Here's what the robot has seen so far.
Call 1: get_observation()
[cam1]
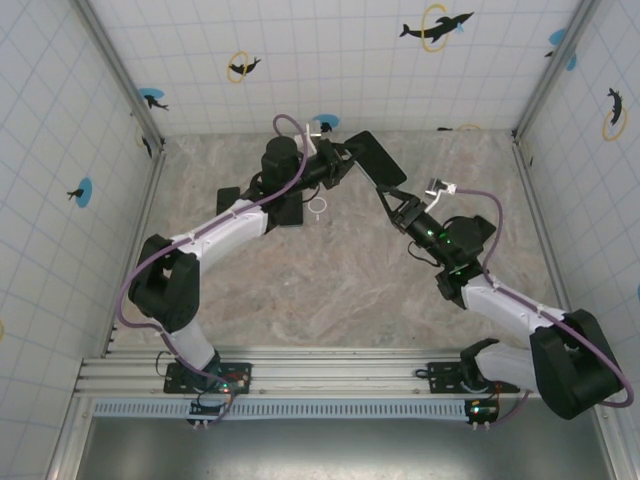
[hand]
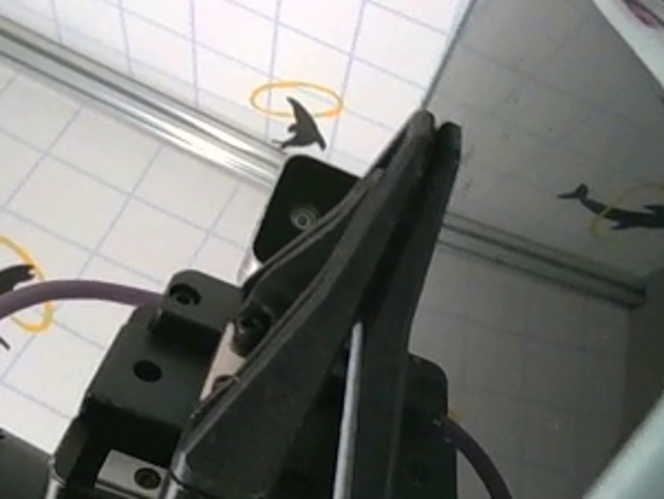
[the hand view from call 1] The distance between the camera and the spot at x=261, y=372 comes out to 6 in.
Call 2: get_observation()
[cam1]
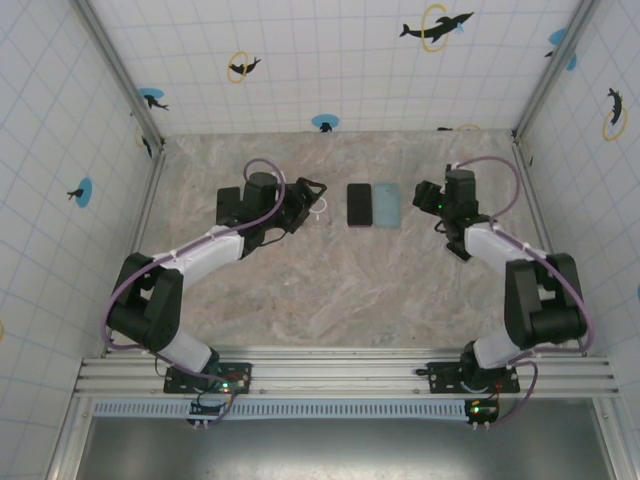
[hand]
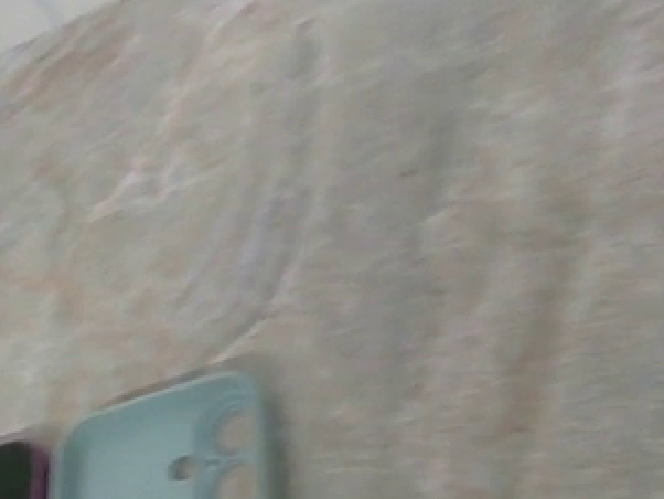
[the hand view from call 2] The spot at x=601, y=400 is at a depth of 9 in.
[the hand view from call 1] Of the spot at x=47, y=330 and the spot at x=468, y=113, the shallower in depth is the spot at x=468, y=113.
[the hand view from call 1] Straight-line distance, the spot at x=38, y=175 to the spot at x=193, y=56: 8 in.
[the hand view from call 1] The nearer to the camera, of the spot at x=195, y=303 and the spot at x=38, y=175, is the spot at x=195, y=303.
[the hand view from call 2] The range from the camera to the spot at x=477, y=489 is 9 in.
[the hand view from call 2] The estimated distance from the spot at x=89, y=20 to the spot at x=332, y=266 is 8 in.
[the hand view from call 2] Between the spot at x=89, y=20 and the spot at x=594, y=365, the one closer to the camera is the spot at x=594, y=365.
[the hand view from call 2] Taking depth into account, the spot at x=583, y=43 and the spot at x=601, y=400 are 5 in apart.
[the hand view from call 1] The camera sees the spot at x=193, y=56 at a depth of 34 in.
